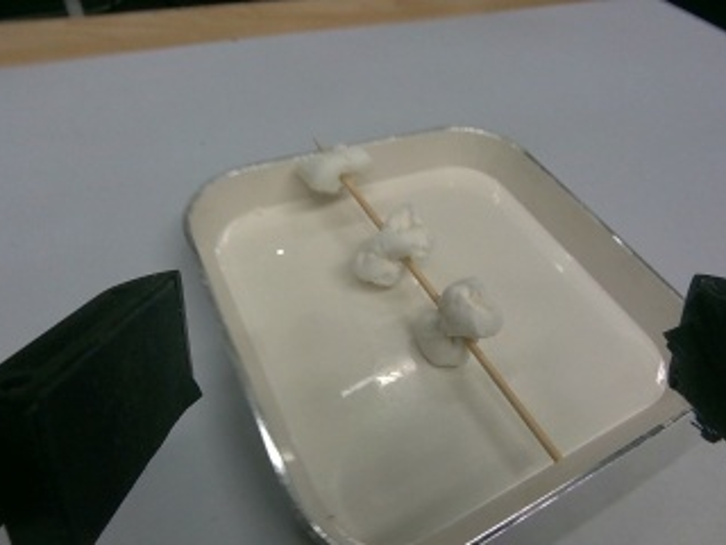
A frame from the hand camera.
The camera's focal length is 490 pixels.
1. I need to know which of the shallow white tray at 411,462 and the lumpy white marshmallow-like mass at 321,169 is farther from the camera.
The lumpy white marshmallow-like mass.
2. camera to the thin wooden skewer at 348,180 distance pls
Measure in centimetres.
19.4 centimetres.
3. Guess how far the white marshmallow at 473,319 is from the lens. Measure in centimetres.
15.1 centimetres.
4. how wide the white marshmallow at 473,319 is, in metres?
0.019 metres.
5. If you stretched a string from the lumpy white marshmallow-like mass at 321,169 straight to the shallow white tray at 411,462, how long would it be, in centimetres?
11.5 centimetres.
